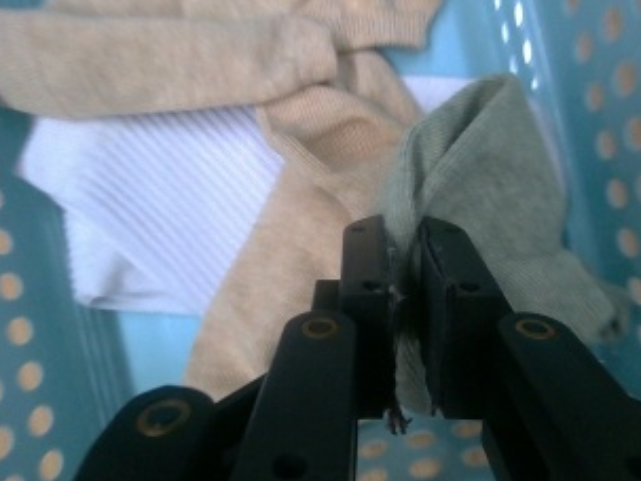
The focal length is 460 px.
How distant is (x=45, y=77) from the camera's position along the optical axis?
5.65 inches

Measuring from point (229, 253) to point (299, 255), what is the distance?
0.088 feet

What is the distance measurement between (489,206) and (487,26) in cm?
9.0

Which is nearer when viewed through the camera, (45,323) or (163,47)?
(163,47)

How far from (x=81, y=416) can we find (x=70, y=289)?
1.79 inches

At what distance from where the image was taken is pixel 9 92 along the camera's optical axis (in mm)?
150

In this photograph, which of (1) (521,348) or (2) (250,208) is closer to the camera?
(1) (521,348)

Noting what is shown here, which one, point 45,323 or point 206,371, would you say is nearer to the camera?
point 206,371

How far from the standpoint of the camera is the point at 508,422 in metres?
0.065

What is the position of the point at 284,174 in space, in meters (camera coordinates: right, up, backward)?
(-0.011, 0.020, -0.140)

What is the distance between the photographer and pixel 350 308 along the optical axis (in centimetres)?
7.5

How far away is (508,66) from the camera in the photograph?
15.2cm

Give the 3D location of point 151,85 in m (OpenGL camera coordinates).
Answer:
(-0.050, 0.046, -0.140)

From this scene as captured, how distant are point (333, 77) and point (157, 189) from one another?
0.221 feet

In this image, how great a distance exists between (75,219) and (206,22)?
0.256ft

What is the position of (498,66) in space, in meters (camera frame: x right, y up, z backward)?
(0.061, 0.060, -0.152)

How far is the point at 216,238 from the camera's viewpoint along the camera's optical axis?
0.152m

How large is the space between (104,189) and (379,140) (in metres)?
0.090

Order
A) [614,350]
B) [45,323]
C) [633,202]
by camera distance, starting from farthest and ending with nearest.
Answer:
[45,323], [614,350], [633,202]

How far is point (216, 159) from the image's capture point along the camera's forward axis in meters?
0.151

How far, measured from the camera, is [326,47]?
136 mm

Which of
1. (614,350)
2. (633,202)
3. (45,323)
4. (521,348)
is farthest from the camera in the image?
(45,323)

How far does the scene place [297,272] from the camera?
0.136 m
